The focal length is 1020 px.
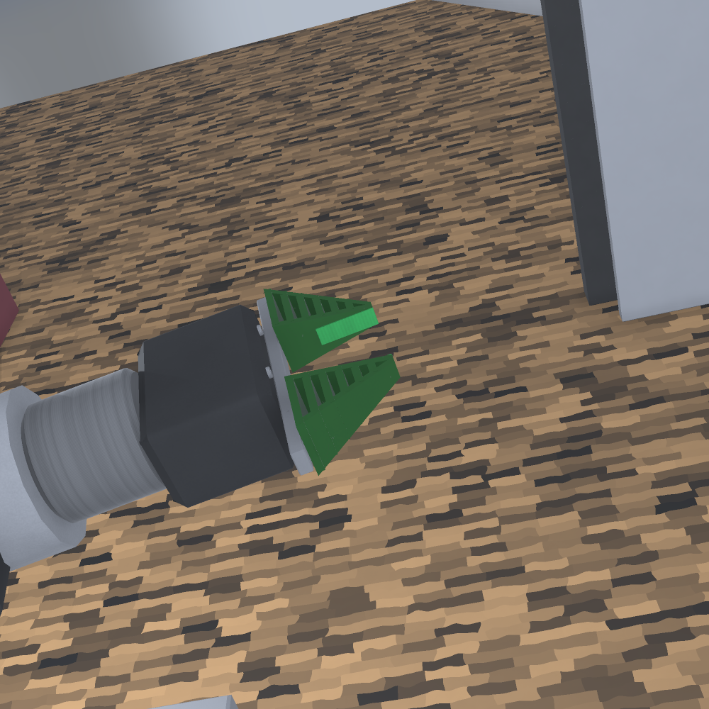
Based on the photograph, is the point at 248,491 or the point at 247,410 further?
the point at 248,491

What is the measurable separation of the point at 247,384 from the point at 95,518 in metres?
1.827

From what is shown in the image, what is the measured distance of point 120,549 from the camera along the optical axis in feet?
6.691

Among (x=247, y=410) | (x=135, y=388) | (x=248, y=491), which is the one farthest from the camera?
(x=248, y=491)

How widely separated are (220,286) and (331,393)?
8.123 feet

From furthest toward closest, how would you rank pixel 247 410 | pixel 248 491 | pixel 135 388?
1. pixel 248 491
2. pixel 135 388
3. pixel 247 410

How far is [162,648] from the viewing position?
1.793 metres

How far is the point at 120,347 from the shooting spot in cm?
270.8

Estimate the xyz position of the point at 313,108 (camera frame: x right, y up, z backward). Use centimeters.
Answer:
(-15.3, 92.5, -382.7)

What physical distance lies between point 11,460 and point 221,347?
9.8cm

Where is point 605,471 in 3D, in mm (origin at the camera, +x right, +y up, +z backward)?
(460, -215, -1872)

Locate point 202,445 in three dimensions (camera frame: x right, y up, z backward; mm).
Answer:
(-62, -37, -414)

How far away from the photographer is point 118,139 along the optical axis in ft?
13.467

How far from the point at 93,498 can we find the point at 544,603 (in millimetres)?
1346

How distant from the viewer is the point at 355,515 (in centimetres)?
194.7

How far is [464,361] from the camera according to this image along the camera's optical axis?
226.6 centimetres

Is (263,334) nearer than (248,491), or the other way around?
(263,334)

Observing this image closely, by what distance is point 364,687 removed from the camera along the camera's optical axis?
1.616 m

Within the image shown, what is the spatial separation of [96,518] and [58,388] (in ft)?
1.912

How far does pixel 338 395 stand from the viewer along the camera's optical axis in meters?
0.410

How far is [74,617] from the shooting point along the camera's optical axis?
6.277 feet

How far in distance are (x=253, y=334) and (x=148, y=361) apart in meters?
0.048
